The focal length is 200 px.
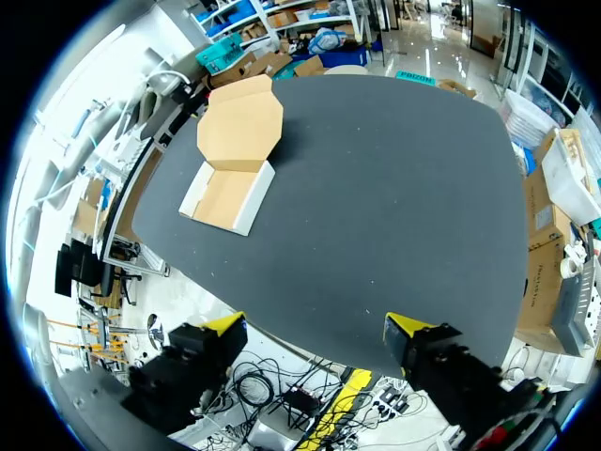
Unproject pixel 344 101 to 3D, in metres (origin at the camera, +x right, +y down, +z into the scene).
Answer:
(0.077, -0.348, 0.402)

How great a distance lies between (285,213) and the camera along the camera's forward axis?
1.127 ft

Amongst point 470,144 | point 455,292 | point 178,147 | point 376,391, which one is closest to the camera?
point 455,292

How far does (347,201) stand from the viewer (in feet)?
1.04

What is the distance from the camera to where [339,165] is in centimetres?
34.4

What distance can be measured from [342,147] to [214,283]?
365 mm

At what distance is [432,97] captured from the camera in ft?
1.13

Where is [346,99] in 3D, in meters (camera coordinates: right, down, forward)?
(0.085, -0.360, 0.403)

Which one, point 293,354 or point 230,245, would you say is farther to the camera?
point 293,354

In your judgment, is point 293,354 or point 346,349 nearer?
point 346,349

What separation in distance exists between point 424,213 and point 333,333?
23.2 cm

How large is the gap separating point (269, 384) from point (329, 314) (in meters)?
0.92

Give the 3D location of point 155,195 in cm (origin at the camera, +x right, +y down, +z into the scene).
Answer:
(-56.7, -16.0, 52.6)

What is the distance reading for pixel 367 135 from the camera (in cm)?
35.0

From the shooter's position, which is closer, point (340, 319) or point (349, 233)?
point (340, 319)

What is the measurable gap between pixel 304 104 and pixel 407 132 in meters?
0.28

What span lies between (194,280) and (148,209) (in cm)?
41.5

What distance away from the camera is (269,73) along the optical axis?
135.9 cm

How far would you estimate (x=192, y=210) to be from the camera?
1.350 ft

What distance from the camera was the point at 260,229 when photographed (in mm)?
348

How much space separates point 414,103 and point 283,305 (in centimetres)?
53.1

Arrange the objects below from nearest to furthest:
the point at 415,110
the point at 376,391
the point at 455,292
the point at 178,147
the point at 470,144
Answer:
the point at 455,292 < the point at 470,144 < the point at 415,110 < the point at 178,147 < the point at 376,391

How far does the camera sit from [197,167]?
1.574ft
